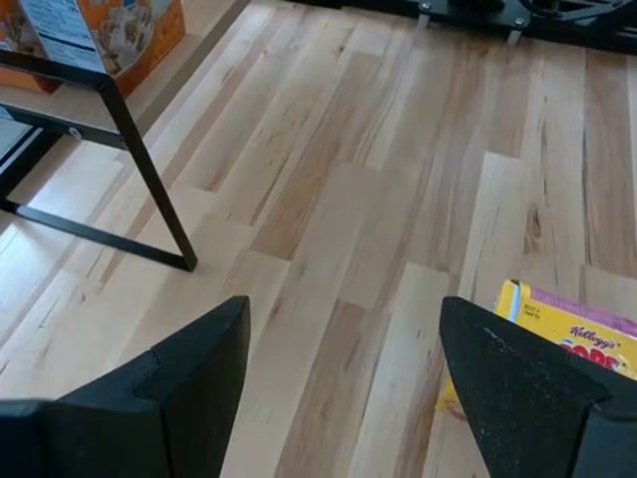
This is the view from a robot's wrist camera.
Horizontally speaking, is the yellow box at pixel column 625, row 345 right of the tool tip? yes
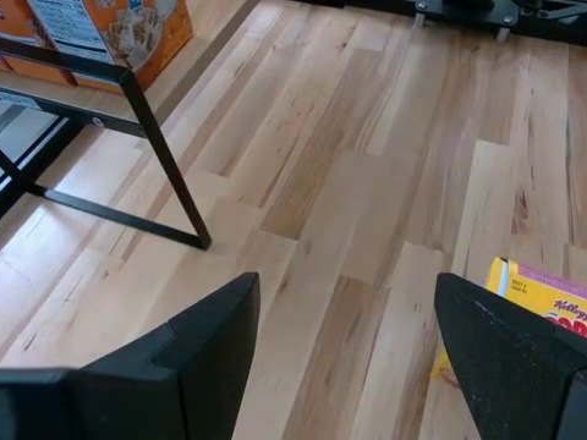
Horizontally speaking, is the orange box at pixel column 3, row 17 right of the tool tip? no
